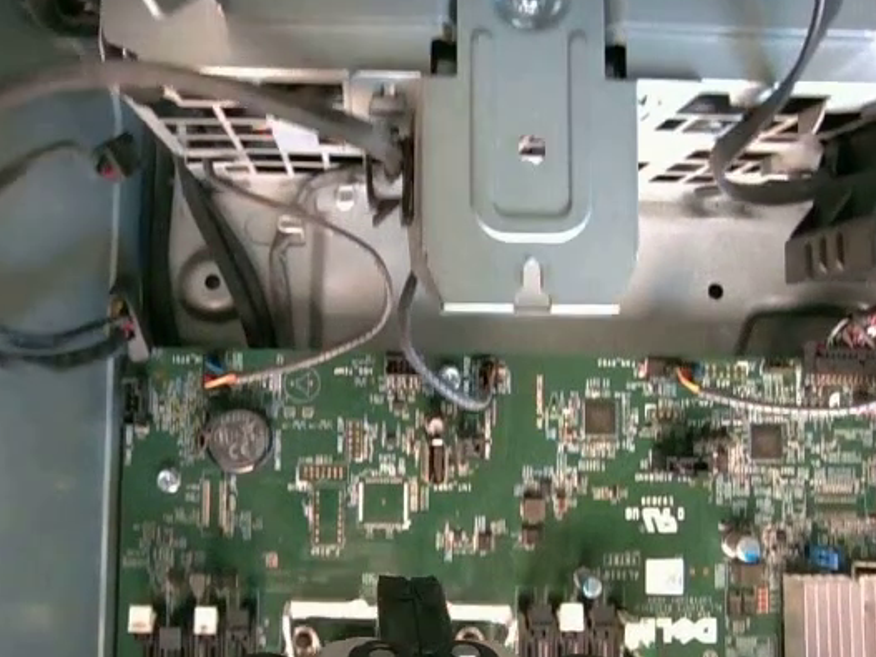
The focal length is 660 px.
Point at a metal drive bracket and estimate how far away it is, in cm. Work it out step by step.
Location: (529, 133)
Edges: (423, 120), (635, 120)
Size in pixels = 635 - 423 = 212 px
Physical size ≈ 4.8 cm
Depth = focal length * physical size / size in pixels = 660 * 4.8 / 212 = 14.9 cm
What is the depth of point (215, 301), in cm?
23.9
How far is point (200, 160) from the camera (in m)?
0.220
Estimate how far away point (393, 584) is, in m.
0.148
